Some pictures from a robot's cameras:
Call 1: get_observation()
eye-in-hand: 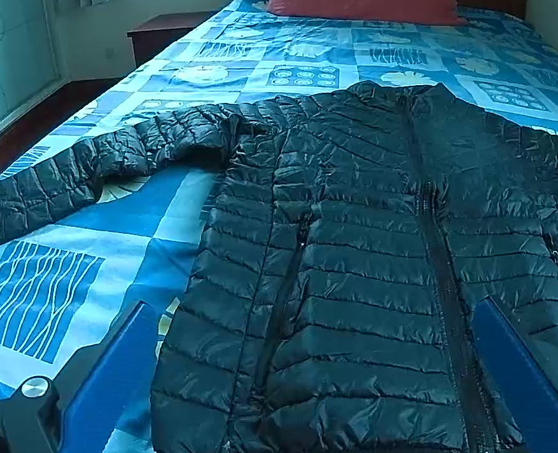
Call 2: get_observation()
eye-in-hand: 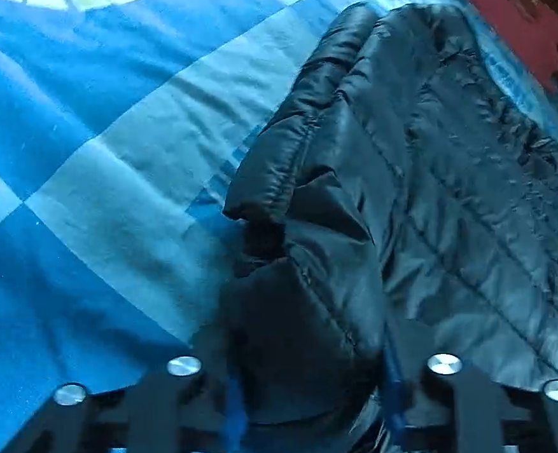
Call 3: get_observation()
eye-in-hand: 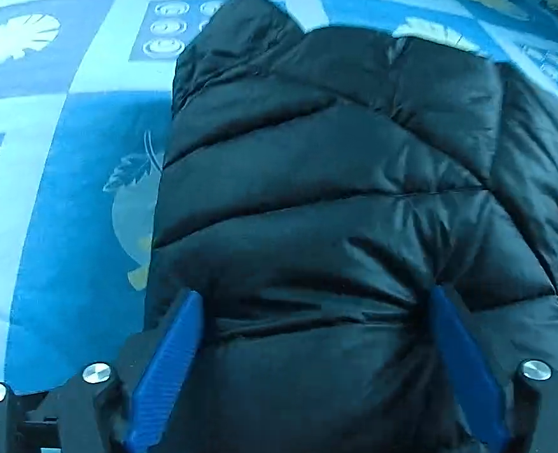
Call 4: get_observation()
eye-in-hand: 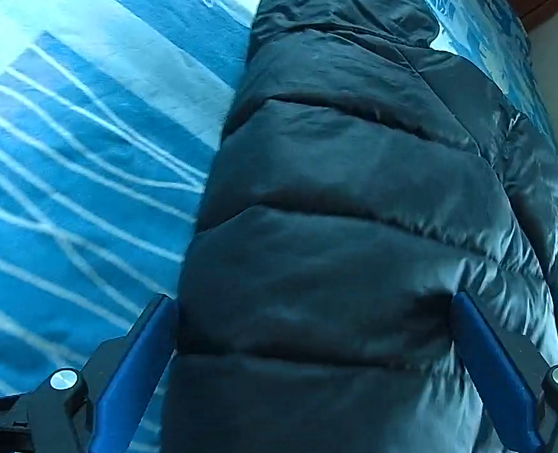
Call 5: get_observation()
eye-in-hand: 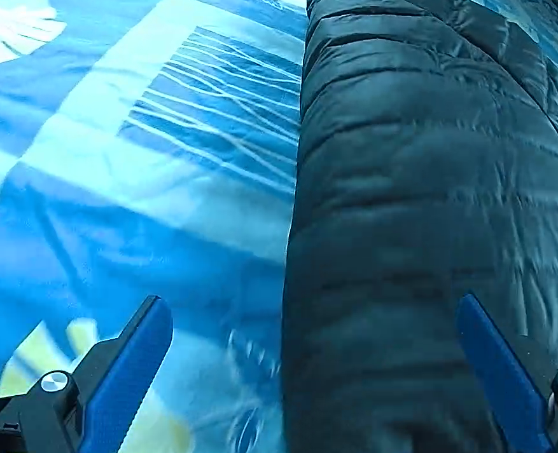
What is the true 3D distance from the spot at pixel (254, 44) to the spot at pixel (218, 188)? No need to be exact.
15 cm.

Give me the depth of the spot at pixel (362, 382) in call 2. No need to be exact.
10 cm.

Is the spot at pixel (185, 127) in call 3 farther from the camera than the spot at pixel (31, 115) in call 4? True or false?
True.

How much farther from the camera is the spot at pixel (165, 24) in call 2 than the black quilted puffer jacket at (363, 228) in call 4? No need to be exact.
7 cm.

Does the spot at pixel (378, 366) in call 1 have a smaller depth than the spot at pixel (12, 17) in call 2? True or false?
False.

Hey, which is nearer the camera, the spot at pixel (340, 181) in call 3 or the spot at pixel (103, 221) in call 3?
The spot at pixel (340, 181) in call 3.

